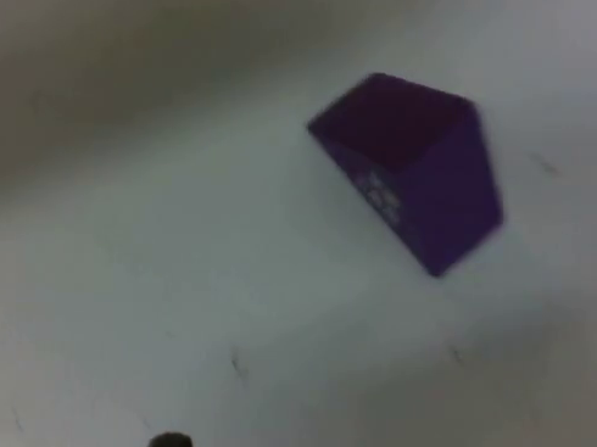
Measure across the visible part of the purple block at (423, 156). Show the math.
True size ≈ 6.0 cm
Opposite edges: (363, 83), (488, 234)
Size in pixels = √((488 − 363)² + (234 − 83)²) = 196 px
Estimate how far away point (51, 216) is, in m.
0.21
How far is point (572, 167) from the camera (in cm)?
23.5
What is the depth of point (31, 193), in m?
0.22
